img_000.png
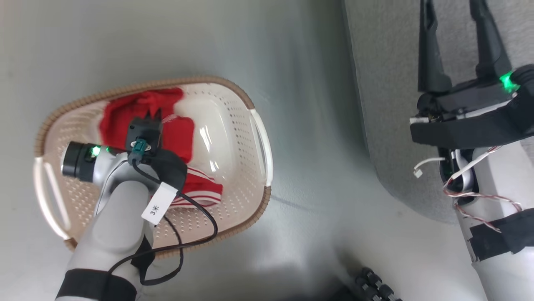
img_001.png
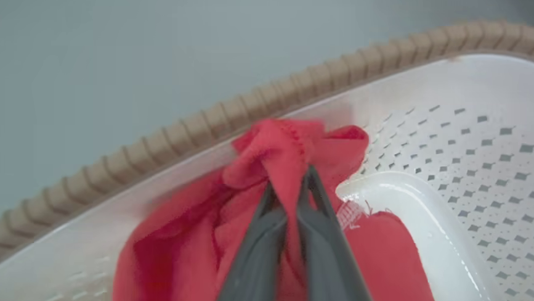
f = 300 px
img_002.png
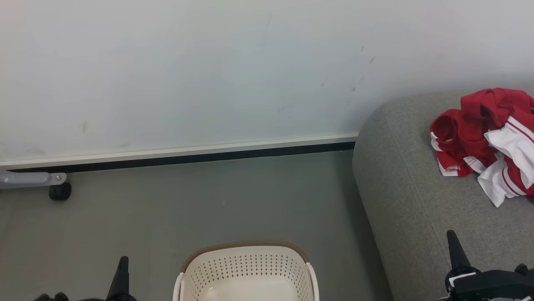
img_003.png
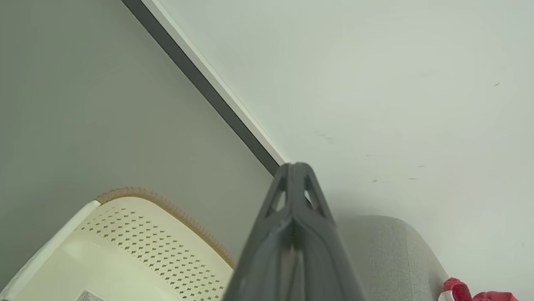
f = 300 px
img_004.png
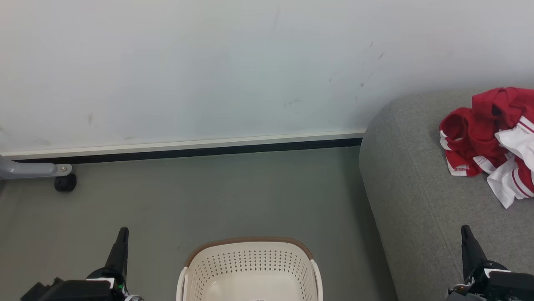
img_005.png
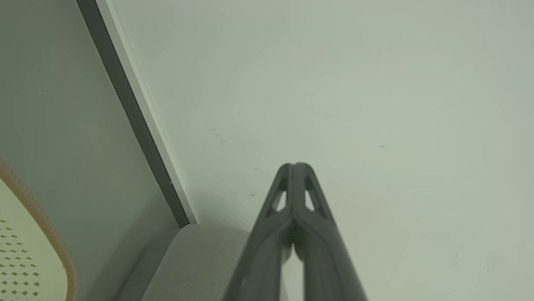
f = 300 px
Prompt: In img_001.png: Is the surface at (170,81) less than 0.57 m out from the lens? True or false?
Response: true

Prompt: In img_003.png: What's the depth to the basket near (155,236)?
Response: 0.45 m

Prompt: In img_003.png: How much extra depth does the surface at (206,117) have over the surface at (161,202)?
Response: 0.36 m

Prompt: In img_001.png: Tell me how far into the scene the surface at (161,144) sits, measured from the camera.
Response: 0.11 m

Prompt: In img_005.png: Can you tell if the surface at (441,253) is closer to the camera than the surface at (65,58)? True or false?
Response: false

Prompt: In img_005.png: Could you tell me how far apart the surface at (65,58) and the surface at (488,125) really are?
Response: 0.88 m

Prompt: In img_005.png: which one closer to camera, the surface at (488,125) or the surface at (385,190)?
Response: the surface at (488,125)

